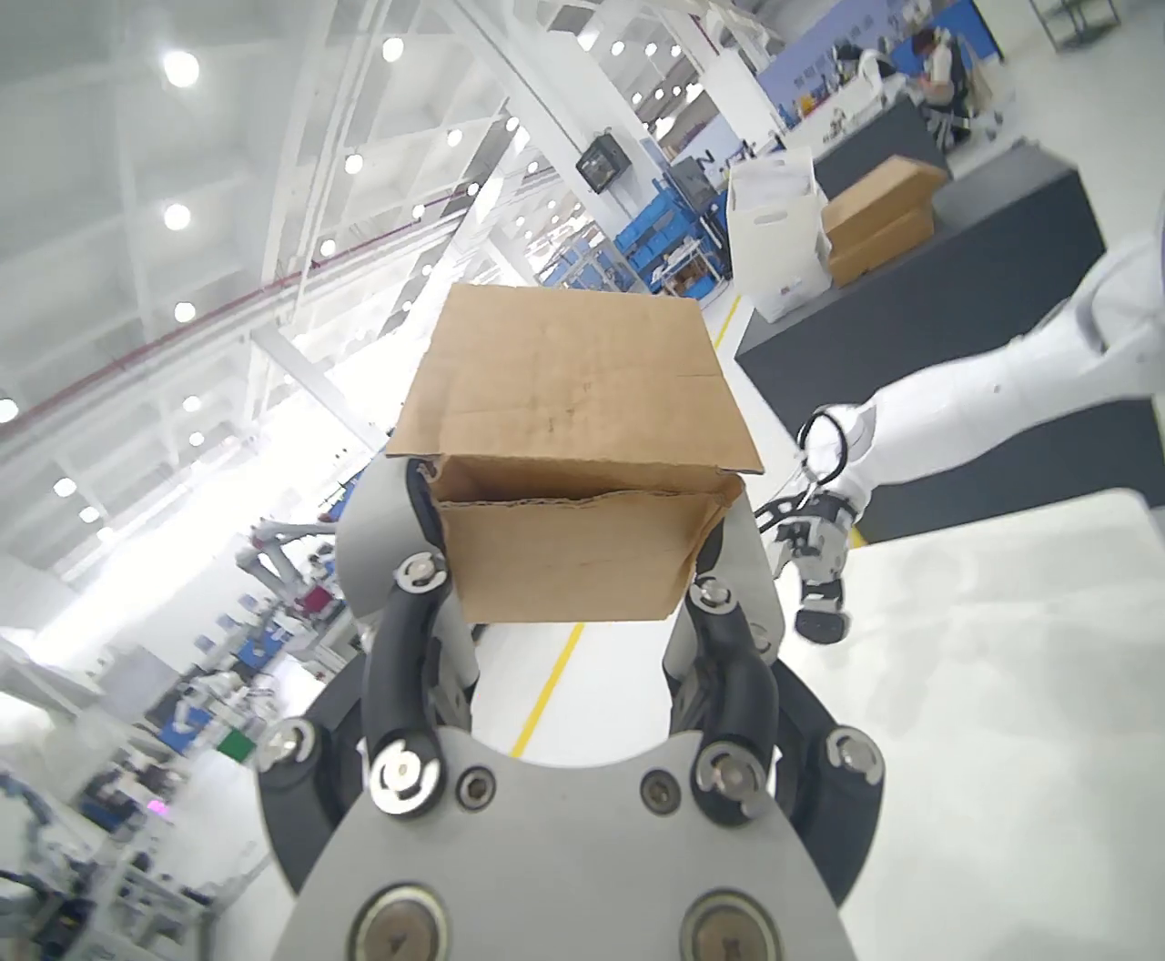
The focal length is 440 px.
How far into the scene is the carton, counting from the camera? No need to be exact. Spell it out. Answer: ninety-five millimetres
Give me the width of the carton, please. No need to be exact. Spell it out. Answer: eighty-three millimetres
